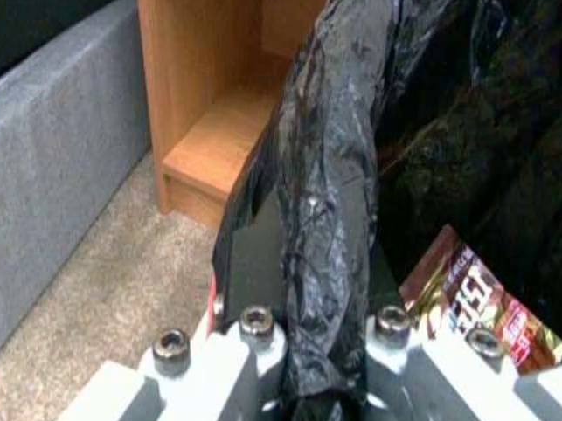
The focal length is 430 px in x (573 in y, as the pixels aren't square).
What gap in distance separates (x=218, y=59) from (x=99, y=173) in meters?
0.218

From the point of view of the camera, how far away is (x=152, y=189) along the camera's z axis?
0.642m

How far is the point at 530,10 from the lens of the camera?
17.0cm

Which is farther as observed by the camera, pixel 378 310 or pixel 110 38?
pixel 110 38

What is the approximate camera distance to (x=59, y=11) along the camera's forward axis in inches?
19.57

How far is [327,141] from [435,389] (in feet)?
0.151

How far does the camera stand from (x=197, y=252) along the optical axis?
578 millimetres

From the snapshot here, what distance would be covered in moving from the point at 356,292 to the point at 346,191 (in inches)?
0.69

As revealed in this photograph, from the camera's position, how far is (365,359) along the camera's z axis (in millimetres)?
90

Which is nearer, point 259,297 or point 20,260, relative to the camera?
point 259,297

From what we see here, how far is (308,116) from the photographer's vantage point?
0.353ft

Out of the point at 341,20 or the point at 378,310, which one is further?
the point at 341,20

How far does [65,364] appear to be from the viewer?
1.507 feet

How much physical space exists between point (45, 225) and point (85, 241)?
8.2 cm

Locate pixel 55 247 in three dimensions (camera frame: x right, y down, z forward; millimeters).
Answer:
(-279, 34, 511)

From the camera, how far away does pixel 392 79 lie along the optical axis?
0.437 feet

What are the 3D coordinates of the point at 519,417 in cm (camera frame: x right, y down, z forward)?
(3.7, 2.4, 6.8)

